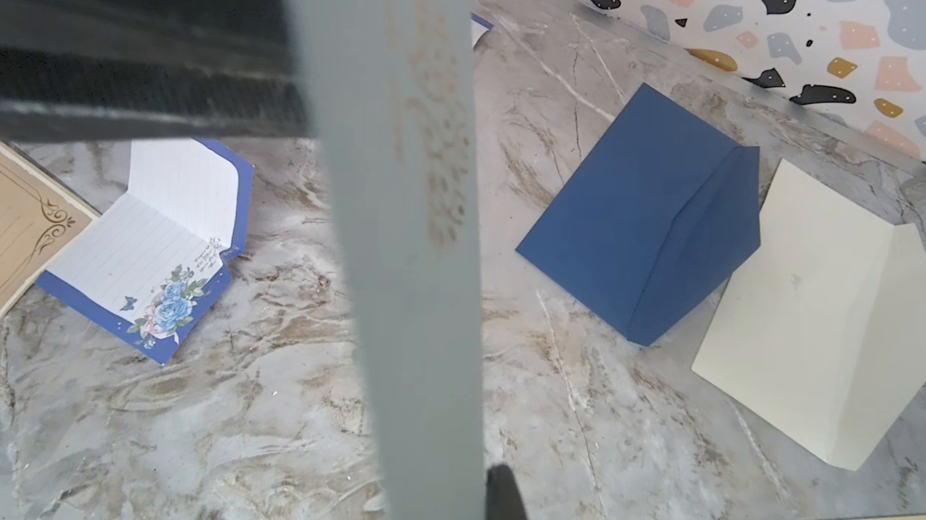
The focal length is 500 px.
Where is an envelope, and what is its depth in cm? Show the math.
Pixel: (647, 229)
Endpoints: (583, 160), (729, 272)
Size in the image = √((729 - 583)² + (272 - 160)²) = 184 px
Real size ≈ 14.8 cm
Distance from the camera = focal length × real size / size in the image = 500 × 14.8 / 184 = 40.2 cm
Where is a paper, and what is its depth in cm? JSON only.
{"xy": [829, 337], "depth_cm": 39.8}
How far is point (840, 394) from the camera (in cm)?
37.9
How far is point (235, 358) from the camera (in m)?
0.360
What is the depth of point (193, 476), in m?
0.327
